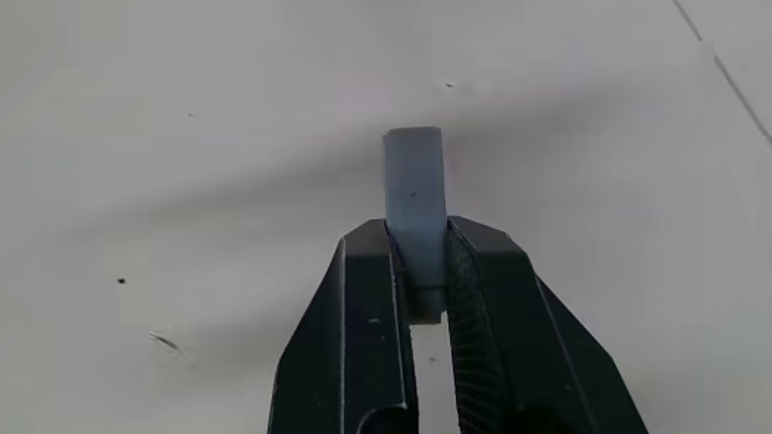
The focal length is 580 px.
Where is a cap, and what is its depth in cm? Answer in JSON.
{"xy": [416, 199], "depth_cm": 9.3}
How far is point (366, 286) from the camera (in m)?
0.074
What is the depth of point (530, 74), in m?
0.212
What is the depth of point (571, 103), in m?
0.209
